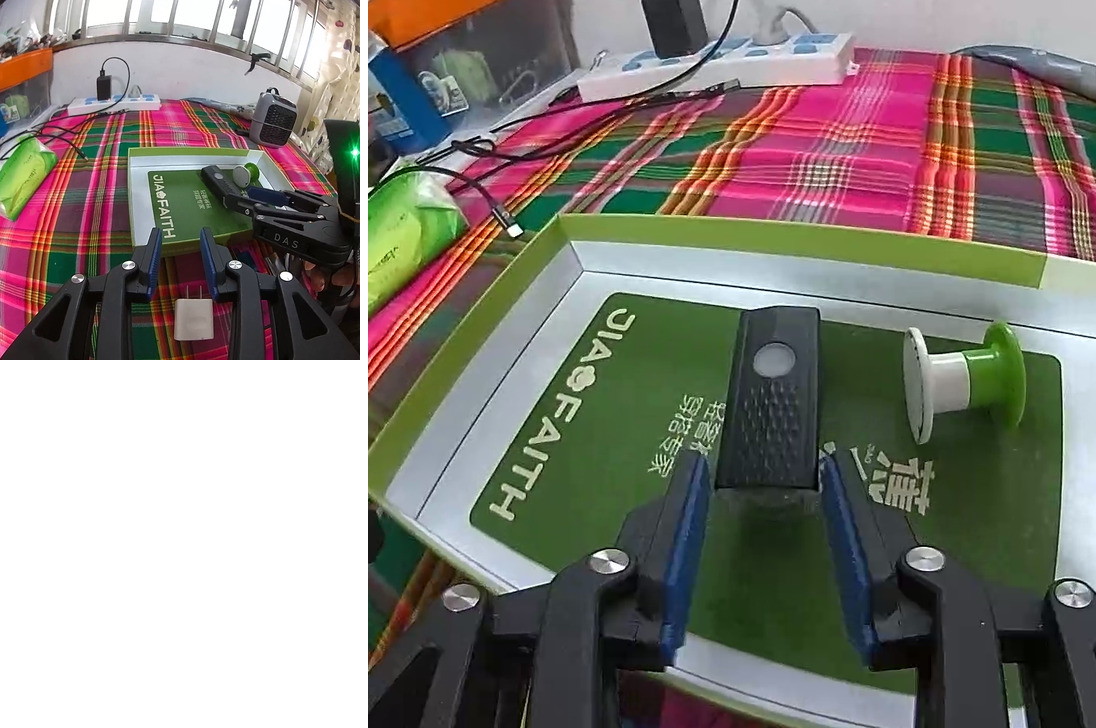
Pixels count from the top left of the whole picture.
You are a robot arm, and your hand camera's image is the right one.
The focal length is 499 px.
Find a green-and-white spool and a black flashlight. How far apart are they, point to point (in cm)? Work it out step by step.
Green-and-white spool: at (963, 385), depth ≈ 12.8 cm
Black flashlight: at (771, 417), depth ≈ 13.4 cm
Difference in the image plane ≈ 5.3 cm
Depth difference = 13.4 - 12.8 = 0.6 cm
Total distance = √(difference in the image plane² + depth difference²) = √(5.3² + 0.6²) = 5.3 cm
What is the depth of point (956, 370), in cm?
12.8
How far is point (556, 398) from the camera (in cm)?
17.9
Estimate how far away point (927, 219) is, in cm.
21.7
